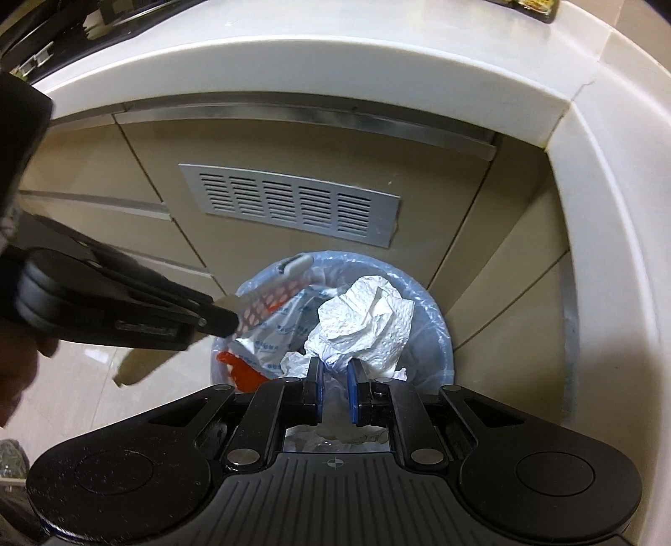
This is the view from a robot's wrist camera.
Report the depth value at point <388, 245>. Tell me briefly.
Point <388, 245> is at a depth of 0.316 m.
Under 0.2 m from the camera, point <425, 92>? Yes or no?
yes
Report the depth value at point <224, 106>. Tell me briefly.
Point <224, 106> appears at a camera distance of 0.203 m.
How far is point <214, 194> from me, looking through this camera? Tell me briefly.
Point <214, 194> has a depth from the camera of 0.315 m.
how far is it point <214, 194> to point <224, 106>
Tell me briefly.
Taking depth into account, point <214, 194> and point <224, 106> are 0.126 m apart.
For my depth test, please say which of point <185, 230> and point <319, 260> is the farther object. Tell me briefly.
Of point <185, 230> and point <319, 260>, the more remote from the camera is point <185, 230>.
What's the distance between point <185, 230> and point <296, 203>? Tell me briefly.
Measured in 3D, the distance from point <185, 230> to point <296, 203> is 0.211 m.
